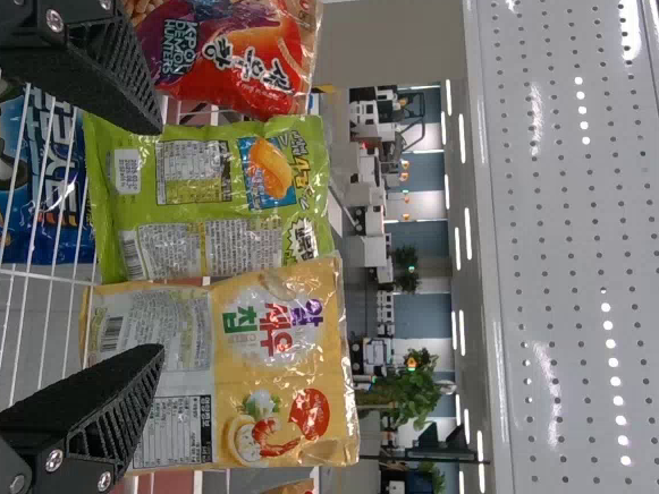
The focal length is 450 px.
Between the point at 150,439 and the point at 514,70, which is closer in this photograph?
the point at 150,439

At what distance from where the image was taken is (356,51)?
2125 mm

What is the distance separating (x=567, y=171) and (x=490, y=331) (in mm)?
170

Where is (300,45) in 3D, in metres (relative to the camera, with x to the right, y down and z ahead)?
(-0.030, -0.209, 0.456)

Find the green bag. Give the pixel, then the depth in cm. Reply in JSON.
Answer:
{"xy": [209, 195], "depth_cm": 40.4}

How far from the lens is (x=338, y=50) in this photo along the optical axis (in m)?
2.12

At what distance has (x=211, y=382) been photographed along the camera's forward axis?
372 millimetres

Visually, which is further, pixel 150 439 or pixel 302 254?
pixel 302 254

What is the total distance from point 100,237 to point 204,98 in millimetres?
165

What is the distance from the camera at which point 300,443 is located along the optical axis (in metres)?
0.38

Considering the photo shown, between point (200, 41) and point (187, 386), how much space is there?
0.31 m

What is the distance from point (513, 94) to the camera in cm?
43.8

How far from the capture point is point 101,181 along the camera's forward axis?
0.39 metres

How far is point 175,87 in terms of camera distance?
0.42 m

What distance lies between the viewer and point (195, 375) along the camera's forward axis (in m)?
0.37

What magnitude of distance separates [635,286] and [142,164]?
44.8 centimetres

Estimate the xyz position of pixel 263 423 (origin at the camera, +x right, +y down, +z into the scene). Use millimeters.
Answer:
(-54, 147, 374)
